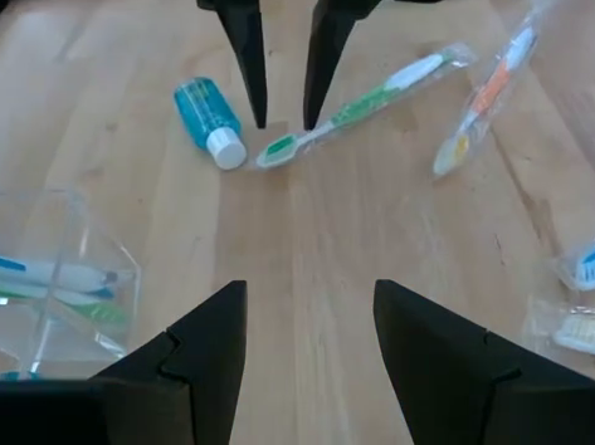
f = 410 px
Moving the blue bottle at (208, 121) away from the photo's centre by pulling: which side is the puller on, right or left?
Left
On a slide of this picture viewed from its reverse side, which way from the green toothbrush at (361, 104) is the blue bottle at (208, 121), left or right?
Right
